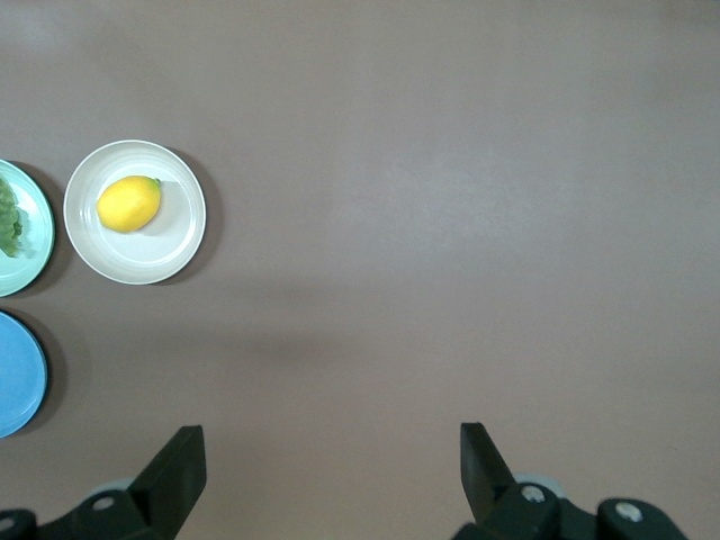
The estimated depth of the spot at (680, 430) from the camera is 0.63 m.
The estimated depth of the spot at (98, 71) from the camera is 0.60 m.
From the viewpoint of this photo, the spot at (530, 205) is 0.60 m away.
